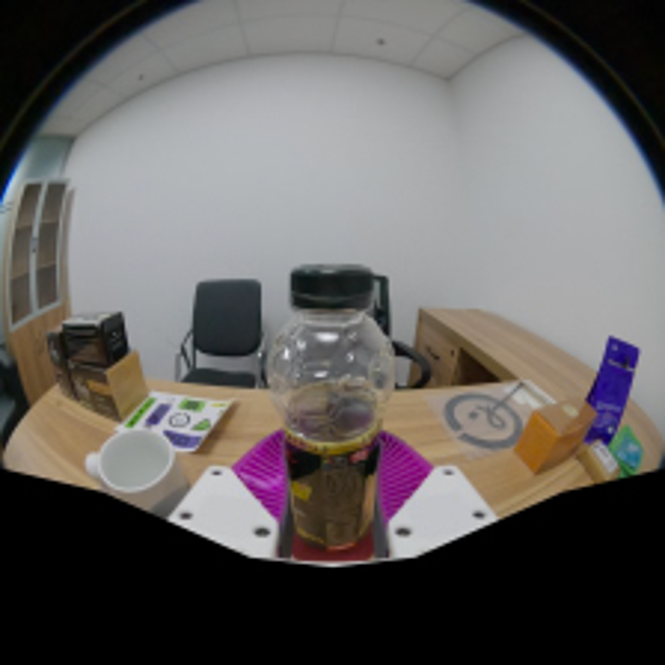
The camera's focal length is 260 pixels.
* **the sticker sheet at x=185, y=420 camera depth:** 345 millimeters
